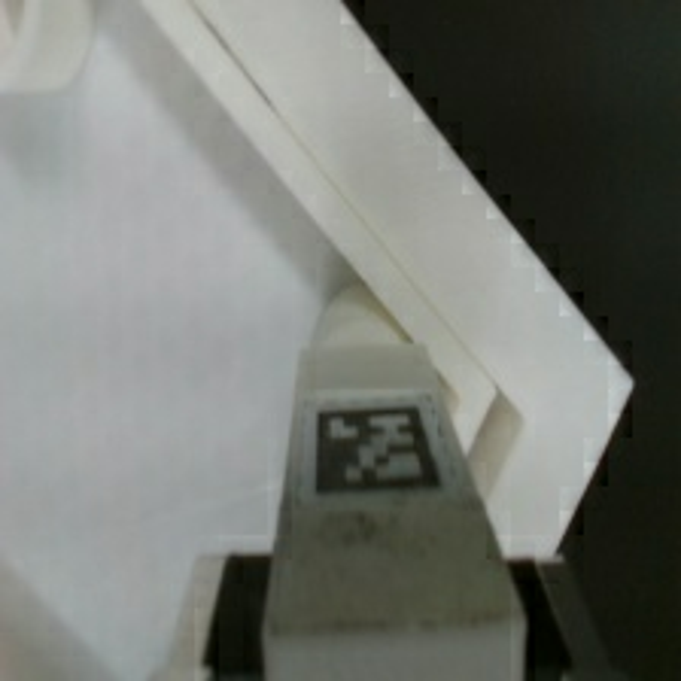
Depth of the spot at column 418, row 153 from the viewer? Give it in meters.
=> 0.116 m
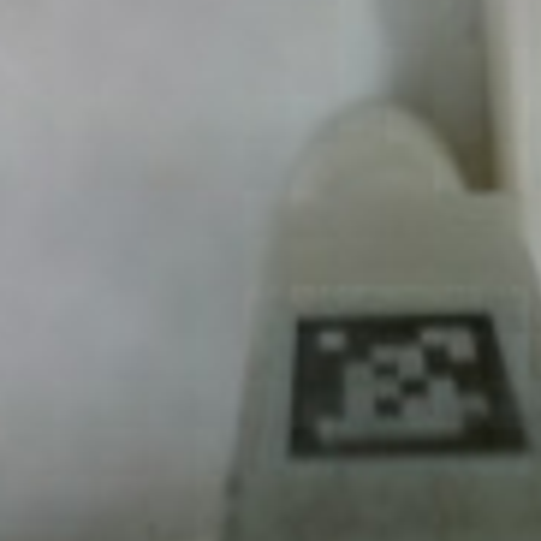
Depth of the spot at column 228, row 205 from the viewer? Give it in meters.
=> 0.144 m
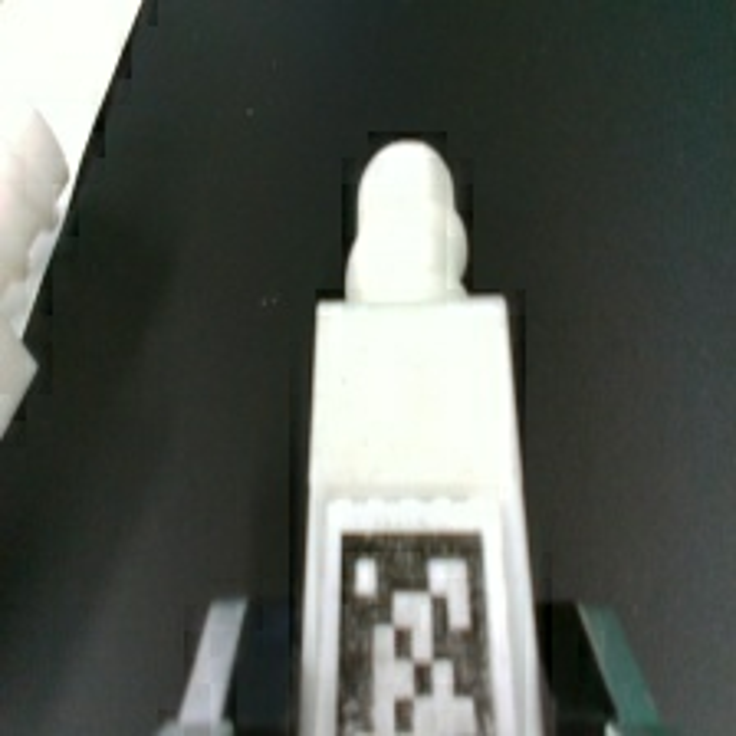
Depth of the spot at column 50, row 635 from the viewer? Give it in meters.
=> 0.101 m
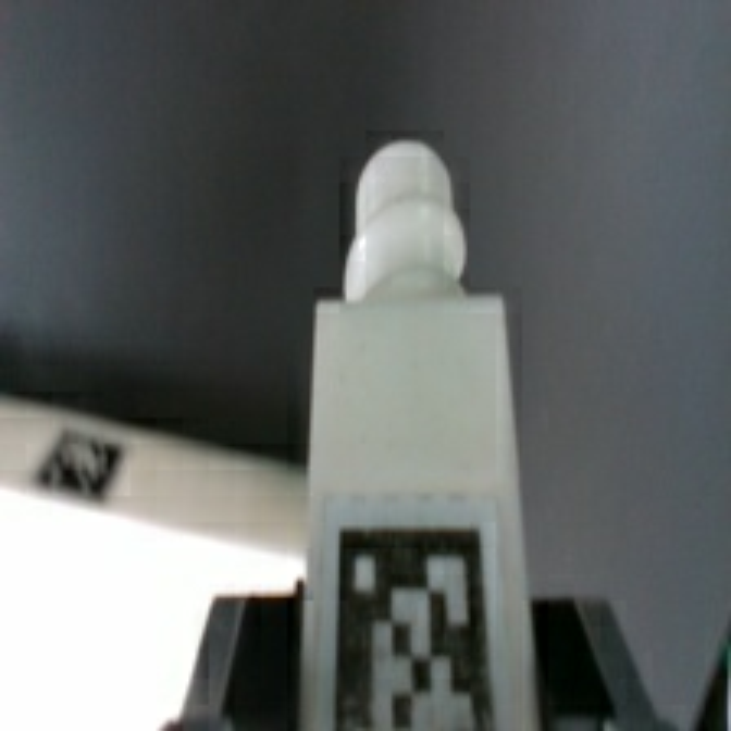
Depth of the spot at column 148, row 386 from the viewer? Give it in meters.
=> 0.186 m
